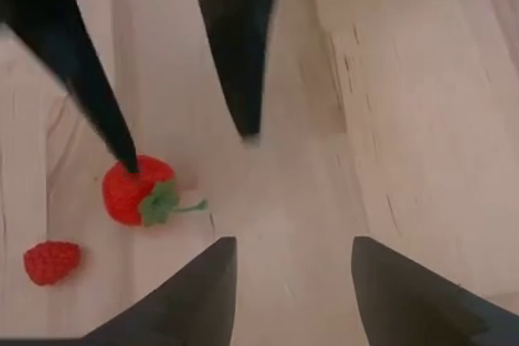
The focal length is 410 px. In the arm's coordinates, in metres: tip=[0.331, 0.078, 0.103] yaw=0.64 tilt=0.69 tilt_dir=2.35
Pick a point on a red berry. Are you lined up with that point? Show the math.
Red berry: at (54, 257)
Going straight down, the gripper lands at: (305, 282)
Error right in the picture: about -0.131 m
Error up in the picture: about 0.012 m
Picture right, in the arm's axes = (cos(yaw), sin(yaw)) = (cos(0.64), sin(0.64)) = (0.802, 0.597)
Picture up, in the arm's axes = (-sin(yaw), cos(yaw)) = (-0.597, 0.802)
Move = error right * picture right + error up * picture up = -0.131 * (0.802, 0.597) + 0.012 * (-0.597, 0.802) = (-0.112, -0.069) m
Goal = tip + move = (0.331, 0.078) + (-0.112, -0.069) = (0.219, 0.009) m
Length of the move = sqrt((-0.112)^2 + (-0.069)^2) = 0.132 m
Lined up (within 0.02 m)? 0.132 >= 0.02, so no
